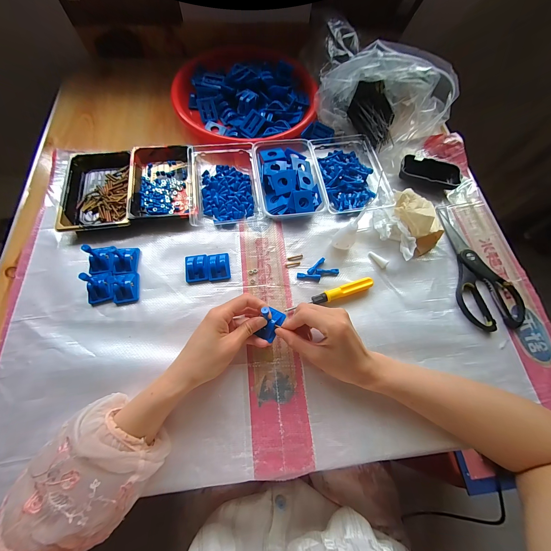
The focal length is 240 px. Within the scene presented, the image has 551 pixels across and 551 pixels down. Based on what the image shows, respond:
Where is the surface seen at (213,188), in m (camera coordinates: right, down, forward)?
(-0.113, -0.159, 0.432)

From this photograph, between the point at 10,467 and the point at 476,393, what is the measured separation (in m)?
0.560

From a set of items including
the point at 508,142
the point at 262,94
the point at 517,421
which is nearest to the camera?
the point at 517,421

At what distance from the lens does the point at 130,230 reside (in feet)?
1.268

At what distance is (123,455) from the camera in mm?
226

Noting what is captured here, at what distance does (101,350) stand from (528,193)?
1.714 metres

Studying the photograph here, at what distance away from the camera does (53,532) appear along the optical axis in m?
0.204

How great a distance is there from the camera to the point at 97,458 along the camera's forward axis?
0.216m

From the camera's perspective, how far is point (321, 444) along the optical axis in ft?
0.966

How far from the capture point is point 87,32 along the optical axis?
52.6 centimetres

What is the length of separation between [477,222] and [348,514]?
0.523m

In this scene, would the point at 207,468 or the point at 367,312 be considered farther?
the point at 367,312

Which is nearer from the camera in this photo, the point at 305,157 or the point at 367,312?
the point at 367,312

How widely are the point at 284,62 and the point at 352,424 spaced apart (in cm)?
68.9

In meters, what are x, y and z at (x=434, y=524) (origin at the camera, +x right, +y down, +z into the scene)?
(0.684, 1.069, 1.014)

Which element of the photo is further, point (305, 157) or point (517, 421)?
point (305, 157)

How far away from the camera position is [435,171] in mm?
459

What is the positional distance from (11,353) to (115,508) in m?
0.253

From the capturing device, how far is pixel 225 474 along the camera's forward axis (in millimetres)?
278

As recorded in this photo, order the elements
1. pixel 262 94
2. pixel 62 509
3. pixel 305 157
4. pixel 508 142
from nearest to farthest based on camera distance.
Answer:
pixel 62 509
pixel 305 157
pixel 262 94
pixel 508 142

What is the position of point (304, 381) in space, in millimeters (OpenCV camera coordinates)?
(40, 144, 321)

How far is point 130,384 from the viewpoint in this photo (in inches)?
12.30

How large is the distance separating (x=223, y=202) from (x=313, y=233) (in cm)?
16.9
